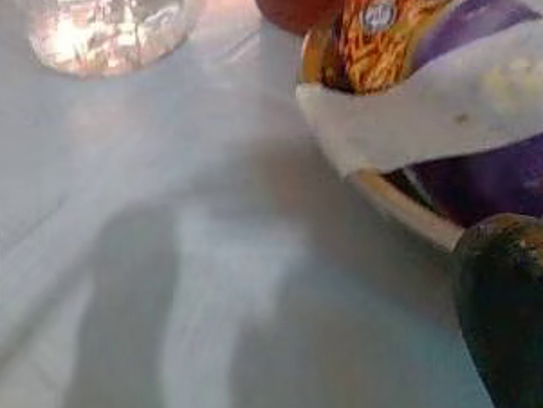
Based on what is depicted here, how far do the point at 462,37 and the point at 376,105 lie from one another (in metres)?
0.026

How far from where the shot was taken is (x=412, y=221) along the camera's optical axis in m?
0.144

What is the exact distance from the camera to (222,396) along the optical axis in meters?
0.148

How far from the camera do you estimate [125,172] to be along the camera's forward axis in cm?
20.9

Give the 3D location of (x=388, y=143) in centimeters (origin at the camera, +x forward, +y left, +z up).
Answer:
(16.1, -2.5, 1.3)

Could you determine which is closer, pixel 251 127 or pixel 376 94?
pixel 376 94

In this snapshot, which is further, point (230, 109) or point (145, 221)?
point (230, 109)

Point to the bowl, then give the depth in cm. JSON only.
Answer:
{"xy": [392, 185], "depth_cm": 15.6}

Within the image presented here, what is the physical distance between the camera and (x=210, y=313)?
6.52 inches

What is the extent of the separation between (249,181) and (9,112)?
98 mm

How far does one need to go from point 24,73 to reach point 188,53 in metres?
0.063

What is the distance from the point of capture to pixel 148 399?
0.148 metres

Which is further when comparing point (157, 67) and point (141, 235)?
point (157, 67)

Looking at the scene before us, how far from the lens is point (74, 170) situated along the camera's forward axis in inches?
8.35

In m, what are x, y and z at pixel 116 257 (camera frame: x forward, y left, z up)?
(0.182, 0.040, -0.014)

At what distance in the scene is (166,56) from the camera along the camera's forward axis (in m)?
0.262

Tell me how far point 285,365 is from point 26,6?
0.491 ft

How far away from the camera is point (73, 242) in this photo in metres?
0.187
